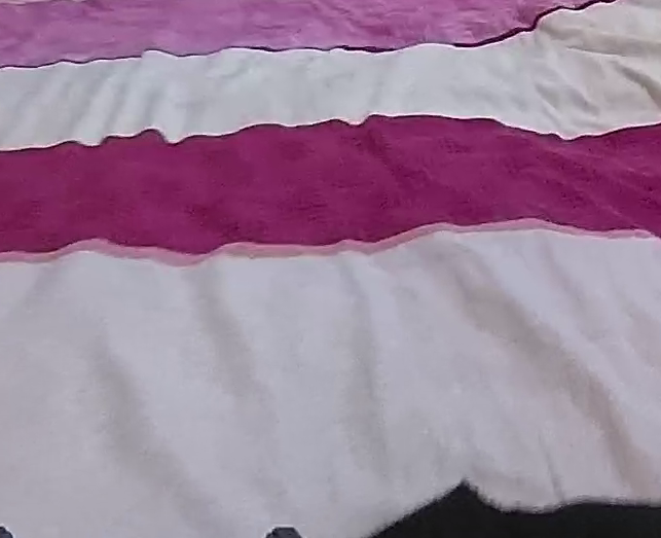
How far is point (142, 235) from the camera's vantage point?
0.418m

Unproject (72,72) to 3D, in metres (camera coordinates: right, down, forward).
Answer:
(-0.261, -0.212, 0.759)

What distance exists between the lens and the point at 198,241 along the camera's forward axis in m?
0.412

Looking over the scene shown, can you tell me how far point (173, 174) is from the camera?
0.500 metres

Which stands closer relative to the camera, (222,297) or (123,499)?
(123,499)

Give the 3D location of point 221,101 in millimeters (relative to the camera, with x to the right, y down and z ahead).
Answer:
(-87, -141, 630)

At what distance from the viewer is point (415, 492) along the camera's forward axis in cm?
25.9

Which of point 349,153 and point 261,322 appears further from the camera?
point 349,153

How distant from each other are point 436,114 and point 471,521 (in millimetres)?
411

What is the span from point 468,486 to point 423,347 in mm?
89

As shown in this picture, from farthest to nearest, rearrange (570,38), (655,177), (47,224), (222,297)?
(570,38) → (655,177) → (47,224) → (222,297)

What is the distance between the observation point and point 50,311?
0.342m

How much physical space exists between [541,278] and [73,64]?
0.611 m

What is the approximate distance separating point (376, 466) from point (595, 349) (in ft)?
0.408

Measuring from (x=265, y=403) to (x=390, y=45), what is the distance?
23.98 inches

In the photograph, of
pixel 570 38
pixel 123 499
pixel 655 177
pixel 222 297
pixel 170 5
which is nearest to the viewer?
pixel 123 499

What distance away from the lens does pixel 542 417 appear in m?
0.293

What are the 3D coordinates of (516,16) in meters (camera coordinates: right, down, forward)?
(0.226, -0.290, 0.843)

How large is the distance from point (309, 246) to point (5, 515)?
0.225 metres

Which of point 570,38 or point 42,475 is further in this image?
point 570,38

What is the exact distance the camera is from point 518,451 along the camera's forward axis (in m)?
0.277

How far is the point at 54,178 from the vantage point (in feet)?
1.630

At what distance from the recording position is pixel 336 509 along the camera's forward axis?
0.818 feet
